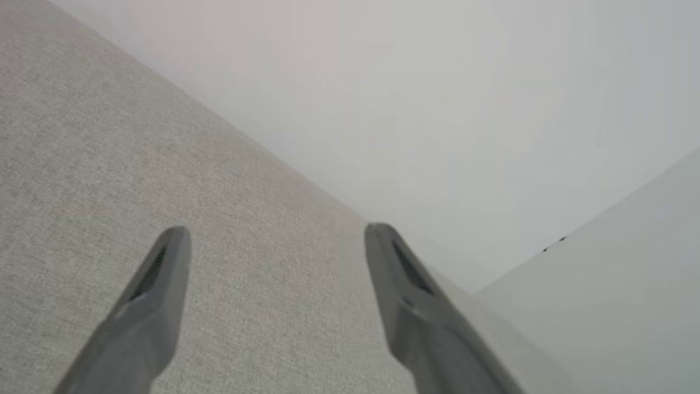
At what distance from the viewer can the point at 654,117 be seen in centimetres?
71.9

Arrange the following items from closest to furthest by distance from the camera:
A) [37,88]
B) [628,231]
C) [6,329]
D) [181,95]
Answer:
[6,329], [37,88], [181,95], [628,231]

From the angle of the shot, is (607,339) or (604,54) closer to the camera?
(604,54)

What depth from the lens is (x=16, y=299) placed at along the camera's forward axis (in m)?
0.177

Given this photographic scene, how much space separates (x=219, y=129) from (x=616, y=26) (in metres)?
0.538

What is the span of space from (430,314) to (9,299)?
0.191m

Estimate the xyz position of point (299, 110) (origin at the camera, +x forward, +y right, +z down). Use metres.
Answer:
(0.627, -0.074, -0.125)

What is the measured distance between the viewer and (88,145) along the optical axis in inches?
10.58

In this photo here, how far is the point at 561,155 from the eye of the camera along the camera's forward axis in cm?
74.4

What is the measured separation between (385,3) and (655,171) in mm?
551

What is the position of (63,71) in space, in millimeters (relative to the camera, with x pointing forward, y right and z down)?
(305, -221, -98)

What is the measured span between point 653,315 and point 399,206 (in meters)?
0.709

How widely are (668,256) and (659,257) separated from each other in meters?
0.016

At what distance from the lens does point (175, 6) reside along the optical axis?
512mm

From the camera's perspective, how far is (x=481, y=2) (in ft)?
1.858

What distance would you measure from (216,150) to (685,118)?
0.719m

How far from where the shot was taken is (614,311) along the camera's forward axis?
41.68 inches

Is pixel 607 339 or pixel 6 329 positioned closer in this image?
pixel 6 329

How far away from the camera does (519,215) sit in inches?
32.19

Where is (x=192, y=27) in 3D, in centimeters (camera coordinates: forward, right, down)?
(53.1, -20.2, -21.9)

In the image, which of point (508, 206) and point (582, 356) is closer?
point (508, 206)

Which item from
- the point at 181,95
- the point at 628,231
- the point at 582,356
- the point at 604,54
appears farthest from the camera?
the point at 582,356

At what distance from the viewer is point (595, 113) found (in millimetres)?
702
